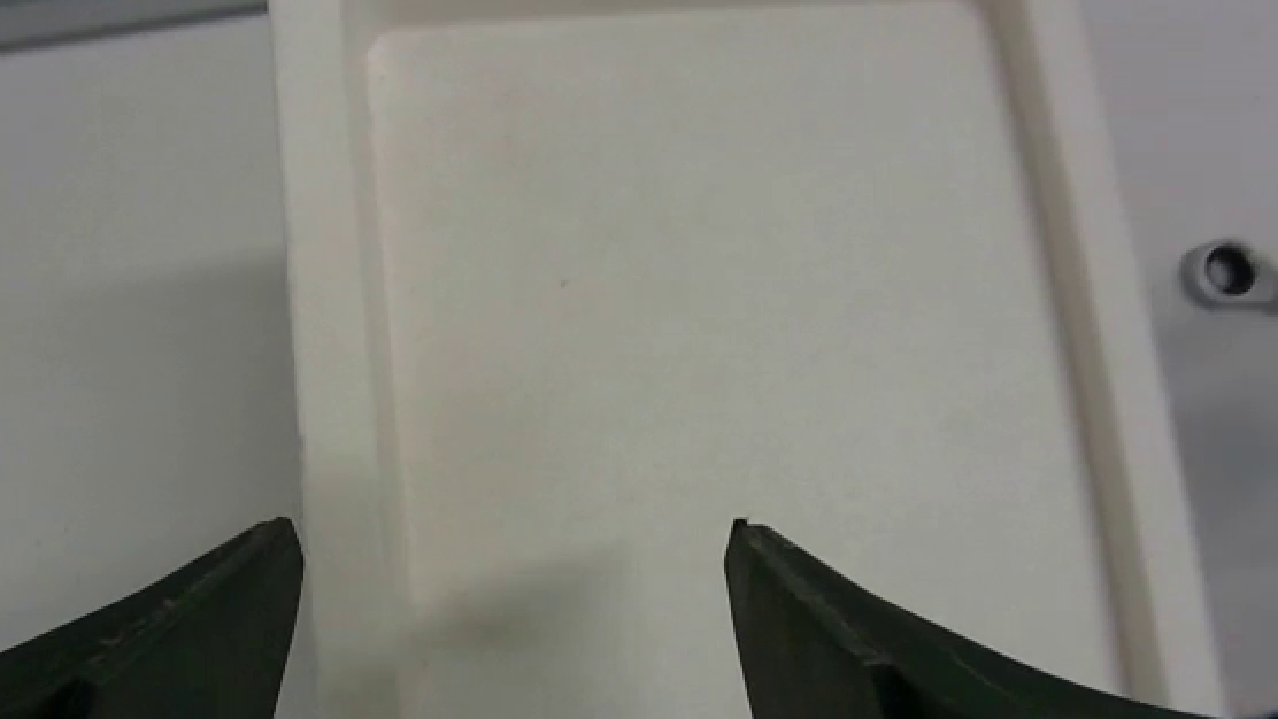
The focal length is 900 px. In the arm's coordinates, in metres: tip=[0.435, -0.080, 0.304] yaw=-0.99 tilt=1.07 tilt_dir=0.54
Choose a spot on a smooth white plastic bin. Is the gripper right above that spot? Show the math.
Smooth white plastic bin: at (318, 244)
Going straight down, the gripper lands at: (504, 557)
Gap right in the image: about -0.037 m
Gap up in the image: about 0.059 m
Image right, in the arm's axes = (cos(yaw), sin(yaw)) = (cos(-0.99), sin(-0.99)) = (0.549, -0.836)
Image up, in the arm's axes = (-sin(yaw), cos(yaw)) = (0.836, 0.549)
Move = gap right * image right + gap up * image up = -0.037 * (0.549, -0.836) + 0.059 * (0.836, 0.549) = (0.029, 0.063) m
Target = tip + move = (0.435, -0.080) + (0.029, 0.063) = (0.464, -0.017) m
Length of the move = sqrt(0.029^2 + 0.063^2) = 0.069 m
Lined up (within 0.02 m)? 0.069 >= 0.02, so no
